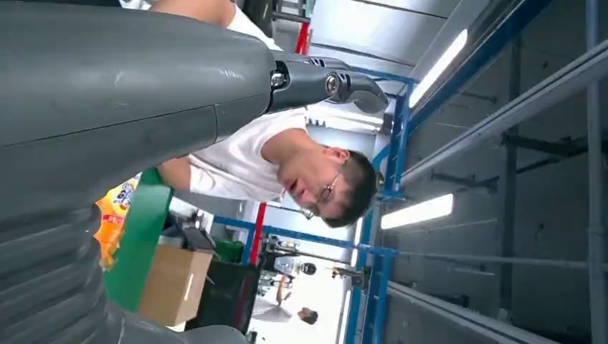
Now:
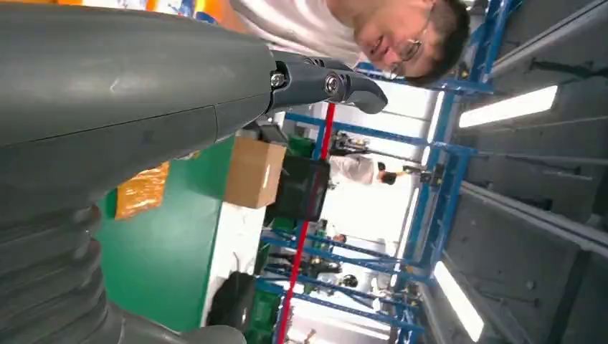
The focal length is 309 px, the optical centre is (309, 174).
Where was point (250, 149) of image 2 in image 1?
[172, 258]
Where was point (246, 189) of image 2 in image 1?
[164, 303]
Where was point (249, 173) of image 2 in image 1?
[169, 285]
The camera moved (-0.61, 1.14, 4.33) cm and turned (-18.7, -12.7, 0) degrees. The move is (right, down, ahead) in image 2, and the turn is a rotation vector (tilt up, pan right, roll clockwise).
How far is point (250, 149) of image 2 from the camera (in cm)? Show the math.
Same point in image 1: (172, 258)
Lens distortion: small
With the camera's turn undone = (172, 258) rotated by (18.7, 12.7, 0) degrees = (251, 153)
Disparity in y = 153 − 149 = 4 px, too small to triangulate
Depth by eye ≈ 95.5 cm
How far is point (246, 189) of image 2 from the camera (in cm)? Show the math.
Same point in image 1: (164, 303)
Lens distortion: small
With the camera's turn undone = (164, 303) rotated by (18.7, 12.7, 0) degrees = (248, 190)
Disparity in x = 248 − 246 = 2 px, too small to triangulate
Depth by eye ≈ 96.4 cm
